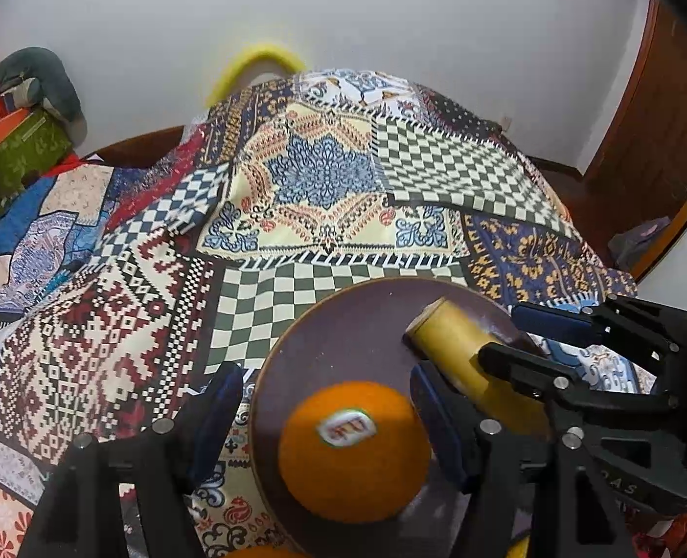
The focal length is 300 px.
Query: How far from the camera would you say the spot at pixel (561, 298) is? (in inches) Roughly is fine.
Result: I'd say 9 inches.
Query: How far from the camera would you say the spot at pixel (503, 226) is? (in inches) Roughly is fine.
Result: I'd say 11 inches.
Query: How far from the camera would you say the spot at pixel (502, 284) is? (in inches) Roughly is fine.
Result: I'd say 9 inches.
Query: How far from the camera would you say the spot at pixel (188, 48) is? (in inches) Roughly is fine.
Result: I'd say 32 inches.
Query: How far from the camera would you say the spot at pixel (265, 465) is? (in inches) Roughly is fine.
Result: I'd say 5 inches.
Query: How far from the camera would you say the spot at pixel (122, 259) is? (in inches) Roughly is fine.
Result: I'd say 7 inches.
